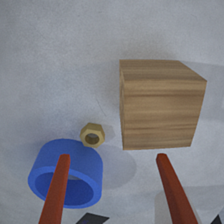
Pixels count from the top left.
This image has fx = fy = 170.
The card located at 92,219 lies at a distance from the cube located at 158,103 of about 32.8 cm.
The depth at the nut located at 90,139 is 20.5 cm.
Along the camera's viewing axis, the surface at 16,52 is 15.4 cm out.
From the camera's viewpoint, the farther of the cube located at 158,103 and the card located at 92,219 is the card.
